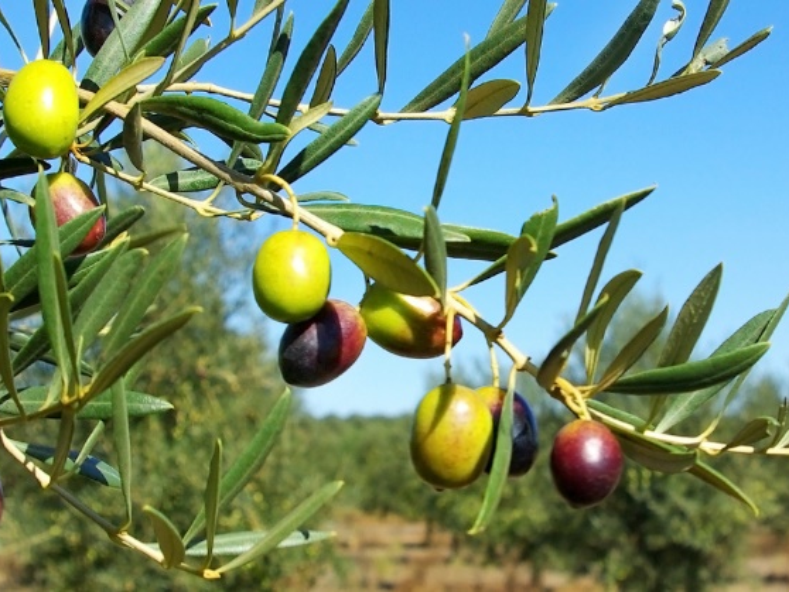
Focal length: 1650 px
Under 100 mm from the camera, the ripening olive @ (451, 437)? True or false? false
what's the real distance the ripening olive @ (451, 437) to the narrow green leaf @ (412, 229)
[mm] 46
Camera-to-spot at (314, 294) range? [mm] 343
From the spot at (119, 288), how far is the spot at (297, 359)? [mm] 42
